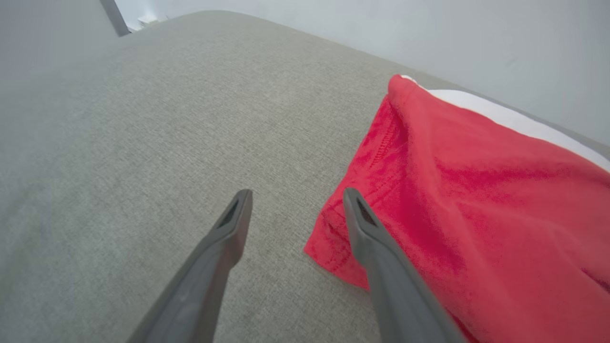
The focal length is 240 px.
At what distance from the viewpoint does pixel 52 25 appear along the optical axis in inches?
25.19

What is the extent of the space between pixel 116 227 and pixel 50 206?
7.4 centimetres

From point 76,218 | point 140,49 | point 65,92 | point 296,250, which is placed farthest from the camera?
point 140,49

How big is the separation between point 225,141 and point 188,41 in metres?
0.23

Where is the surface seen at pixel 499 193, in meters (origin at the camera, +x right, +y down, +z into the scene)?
(0.114, 0.002, 0.136)

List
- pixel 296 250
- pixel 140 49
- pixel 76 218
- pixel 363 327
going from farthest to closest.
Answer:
pixel 140 49
pixel 76 218
pixel 296 250
pixel 363 327

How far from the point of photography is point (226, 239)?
0.08 meters

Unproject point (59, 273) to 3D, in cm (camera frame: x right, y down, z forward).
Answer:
(-17.0, 5.8, 15.4)

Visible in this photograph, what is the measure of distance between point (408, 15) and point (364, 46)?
10.0 cm

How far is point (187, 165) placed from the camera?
189 mm

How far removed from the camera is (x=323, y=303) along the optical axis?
13.4 centimetres

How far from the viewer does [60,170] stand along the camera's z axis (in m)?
0.20

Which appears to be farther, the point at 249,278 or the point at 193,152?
the point at 193,152

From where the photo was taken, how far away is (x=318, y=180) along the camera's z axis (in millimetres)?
178

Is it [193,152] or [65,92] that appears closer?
[193,152]

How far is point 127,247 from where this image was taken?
0.513ft

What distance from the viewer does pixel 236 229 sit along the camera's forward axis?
0.288 ft

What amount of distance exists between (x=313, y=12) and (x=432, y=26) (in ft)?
0.83

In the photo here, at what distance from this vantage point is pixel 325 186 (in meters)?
0.17

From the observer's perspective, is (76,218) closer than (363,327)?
No

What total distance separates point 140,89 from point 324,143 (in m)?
0.21

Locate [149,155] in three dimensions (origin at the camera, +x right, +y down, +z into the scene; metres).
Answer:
(-0.132, -0.029, 0.196)

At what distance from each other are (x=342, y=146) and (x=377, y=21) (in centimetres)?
39.7
